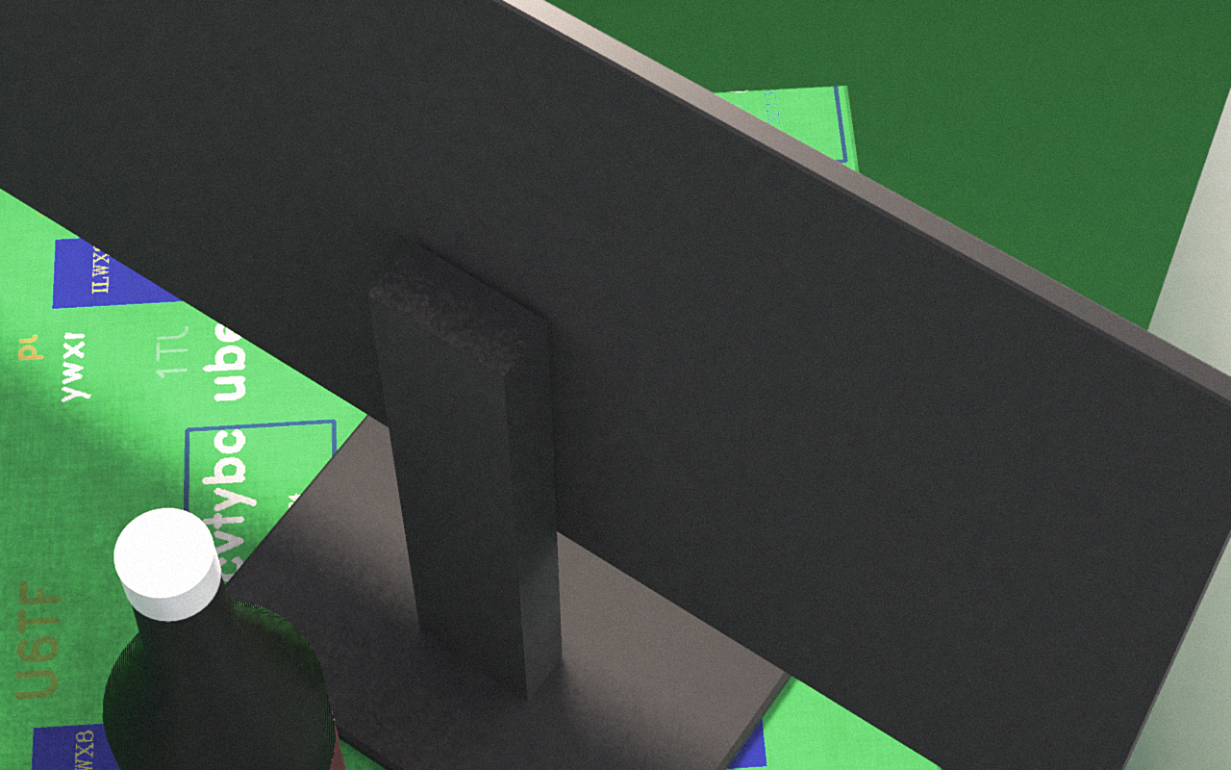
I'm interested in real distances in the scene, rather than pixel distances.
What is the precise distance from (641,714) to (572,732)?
3.0 centimetres

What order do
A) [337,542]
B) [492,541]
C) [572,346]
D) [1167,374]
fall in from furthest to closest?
[337,542], [492,541], [572,346], [1167,374]

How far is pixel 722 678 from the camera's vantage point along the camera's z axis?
109.1 cm

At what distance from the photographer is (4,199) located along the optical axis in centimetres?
122.1

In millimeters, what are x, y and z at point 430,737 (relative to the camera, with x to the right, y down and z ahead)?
(-76, 145, 1078)

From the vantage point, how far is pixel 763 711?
1.085 metres

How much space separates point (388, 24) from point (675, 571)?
0.268 meters

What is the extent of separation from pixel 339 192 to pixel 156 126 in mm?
90

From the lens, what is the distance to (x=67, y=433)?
1.159 m

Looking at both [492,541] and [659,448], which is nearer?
[659,448]

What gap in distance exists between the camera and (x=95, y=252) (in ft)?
3.958

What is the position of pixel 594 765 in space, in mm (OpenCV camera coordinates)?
(-8, 155, 1072)

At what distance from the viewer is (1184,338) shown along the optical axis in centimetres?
141.7

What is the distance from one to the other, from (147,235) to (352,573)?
0.182 meters

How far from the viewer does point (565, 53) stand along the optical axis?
2.393 feet

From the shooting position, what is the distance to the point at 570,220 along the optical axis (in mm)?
802

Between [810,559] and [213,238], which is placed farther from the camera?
[213,238]

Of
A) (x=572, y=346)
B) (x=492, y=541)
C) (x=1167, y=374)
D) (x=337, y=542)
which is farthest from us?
(x=337, y=542)

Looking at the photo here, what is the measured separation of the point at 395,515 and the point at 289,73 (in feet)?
1.076

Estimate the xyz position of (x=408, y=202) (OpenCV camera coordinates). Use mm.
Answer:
(-68, -60, 860)

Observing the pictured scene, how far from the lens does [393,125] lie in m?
0.824

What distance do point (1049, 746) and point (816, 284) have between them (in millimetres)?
224
